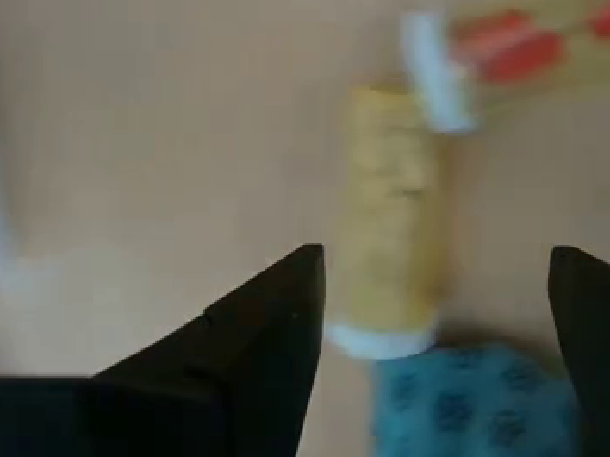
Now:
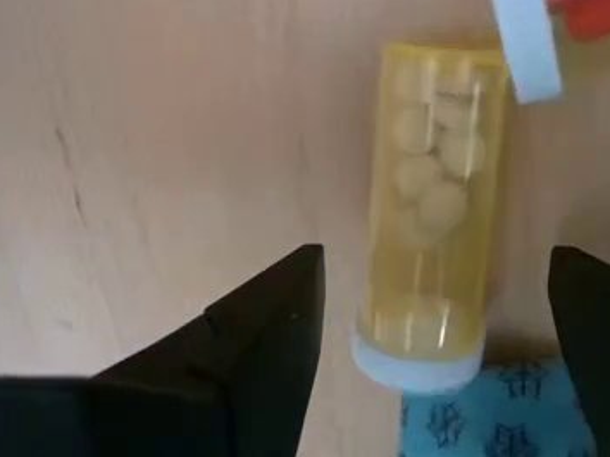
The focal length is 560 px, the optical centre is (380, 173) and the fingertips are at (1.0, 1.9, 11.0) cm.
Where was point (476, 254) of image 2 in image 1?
[422, 250]
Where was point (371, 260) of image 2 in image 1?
[344, 256]
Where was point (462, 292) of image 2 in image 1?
[411, 280]
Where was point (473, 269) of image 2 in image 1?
[419, 262]
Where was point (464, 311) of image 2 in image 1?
[413, 295]
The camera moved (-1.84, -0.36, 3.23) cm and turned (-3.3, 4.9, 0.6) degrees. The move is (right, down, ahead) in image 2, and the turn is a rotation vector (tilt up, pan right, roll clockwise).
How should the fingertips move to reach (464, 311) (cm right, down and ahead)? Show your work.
Same point in image 1: (413, 295)
Lens distortion: small
With the camera's turn undone = (413, 295) rotated by (3.3, -4.9, -0.6) degrees = (366, 261)
Shift in x = 366 - 464 = -98 px
Pixels from centre = 366 - 380 = -14 px
Depth = (focal length · move right - pixels from centre · move ahead) / shift = (560 · (-1.84) - (-14) · 3.23) / (-98) = (-1030.4 - (-45.22)) / (-98) = -985.18 / (-98) = 10.1 cm
Right of the camera = (x - centre x) · depth / focal length = (464 - 380) · 10.1 / 560 = 1.5 cm
Down from the camera = (y - centre y) · depth / focal length = (311 - 173) · 10.1 / 560 = 2.5 cm
From the fingertips = (right, down, depth) - fingertips = (1.5, 2.5, 10.1) - (1.0, 1.9, 11.0) = (0.5, 0.6, -0.9) cm
Would closing now pinch that exact spot? yes
